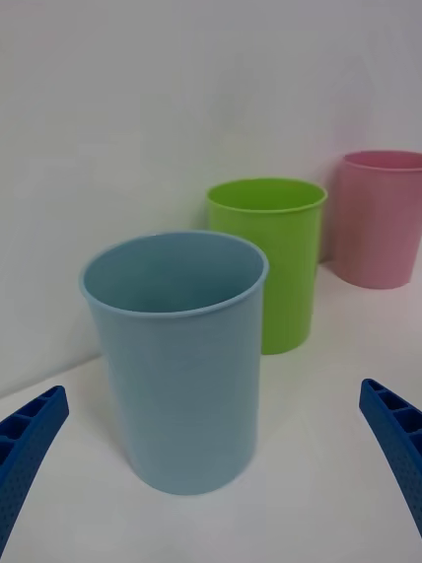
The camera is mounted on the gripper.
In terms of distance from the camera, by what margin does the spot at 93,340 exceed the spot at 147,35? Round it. about 11 cm
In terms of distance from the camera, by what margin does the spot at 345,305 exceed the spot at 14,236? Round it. about 21 cm
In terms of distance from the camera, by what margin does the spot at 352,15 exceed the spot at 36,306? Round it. about 10 cm
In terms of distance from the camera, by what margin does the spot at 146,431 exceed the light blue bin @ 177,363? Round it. about 5 cm
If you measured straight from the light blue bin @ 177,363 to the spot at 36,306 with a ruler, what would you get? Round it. about 30 cm
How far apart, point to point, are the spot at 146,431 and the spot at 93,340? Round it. about 26 cm
